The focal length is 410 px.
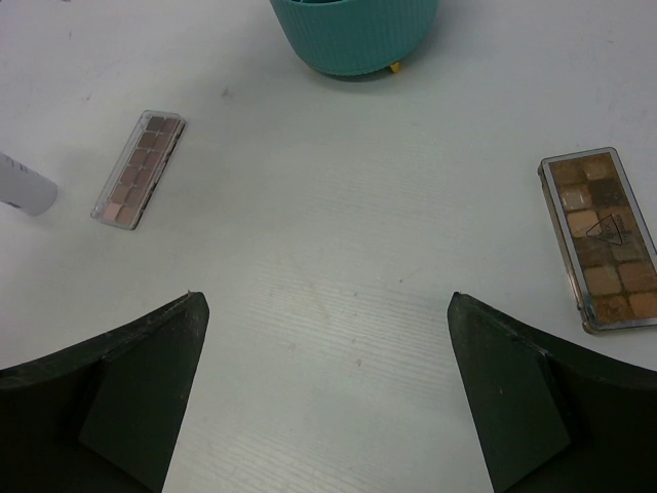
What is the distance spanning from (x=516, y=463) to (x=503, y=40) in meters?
0.372

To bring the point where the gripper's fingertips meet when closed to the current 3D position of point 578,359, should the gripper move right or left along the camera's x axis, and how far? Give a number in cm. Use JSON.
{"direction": "right", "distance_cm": 5.2}

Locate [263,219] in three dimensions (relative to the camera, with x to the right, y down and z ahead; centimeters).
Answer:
(-5.4, -2.3, 35.8)

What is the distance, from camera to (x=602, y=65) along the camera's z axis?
32.6 centimetres

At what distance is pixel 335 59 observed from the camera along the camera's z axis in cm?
35.0

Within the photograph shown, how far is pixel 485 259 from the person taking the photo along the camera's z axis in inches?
11.65

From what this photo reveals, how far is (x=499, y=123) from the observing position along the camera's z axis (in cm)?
33.1

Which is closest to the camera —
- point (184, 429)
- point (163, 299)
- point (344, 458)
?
point (344, 458)

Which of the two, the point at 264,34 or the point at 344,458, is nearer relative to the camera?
the point at 344,458

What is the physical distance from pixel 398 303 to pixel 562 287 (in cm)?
11.2

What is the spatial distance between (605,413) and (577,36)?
384 mm

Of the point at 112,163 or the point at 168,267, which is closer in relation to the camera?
the point at 168,267

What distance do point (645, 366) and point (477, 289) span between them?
0.352 ft

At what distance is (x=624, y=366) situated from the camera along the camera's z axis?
7.8cm

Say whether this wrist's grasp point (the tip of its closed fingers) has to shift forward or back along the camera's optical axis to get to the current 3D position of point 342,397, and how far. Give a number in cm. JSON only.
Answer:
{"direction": "forward", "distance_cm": 13.9}

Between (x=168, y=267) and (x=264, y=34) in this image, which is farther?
(x=264, y=34)

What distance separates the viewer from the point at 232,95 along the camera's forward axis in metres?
0.422

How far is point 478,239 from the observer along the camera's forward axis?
0.302 meters

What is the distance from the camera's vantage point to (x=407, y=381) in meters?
0.280

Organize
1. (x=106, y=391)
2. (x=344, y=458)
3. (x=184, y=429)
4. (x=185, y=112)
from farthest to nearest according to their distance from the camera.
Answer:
1. (x=185, y=112)
2. (x=184, y=429)
3. (x=344, y=458)
4. (x=106, y=391)

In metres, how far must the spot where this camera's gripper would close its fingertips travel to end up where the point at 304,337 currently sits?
0.170

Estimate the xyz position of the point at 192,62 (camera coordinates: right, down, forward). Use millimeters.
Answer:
(-151, -208, 457)

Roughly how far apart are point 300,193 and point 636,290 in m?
0.255

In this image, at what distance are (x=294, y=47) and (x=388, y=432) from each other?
33.2 centimetres

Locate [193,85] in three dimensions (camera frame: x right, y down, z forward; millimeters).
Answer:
(-145, -175, 443)

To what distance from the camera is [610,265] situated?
0.874 ft

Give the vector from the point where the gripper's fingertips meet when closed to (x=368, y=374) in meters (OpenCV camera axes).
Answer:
(0.031, 0.072, 0.140)
